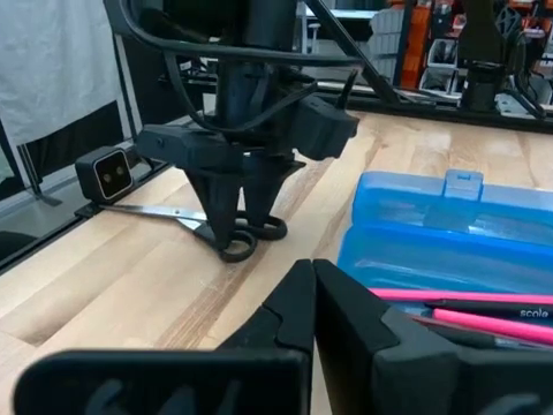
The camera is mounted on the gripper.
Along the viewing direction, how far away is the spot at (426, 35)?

~6.8 ft

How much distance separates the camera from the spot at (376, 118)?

~2.1 ft

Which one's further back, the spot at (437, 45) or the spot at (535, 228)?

The spot at (437, 45)

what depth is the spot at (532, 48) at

~5.6 ft

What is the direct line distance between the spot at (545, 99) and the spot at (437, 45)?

~2.0 ft

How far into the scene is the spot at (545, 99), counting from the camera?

~5.8 ft

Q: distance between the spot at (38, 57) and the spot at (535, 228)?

~7.5 ft

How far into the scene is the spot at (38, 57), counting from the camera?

~6.2 ft

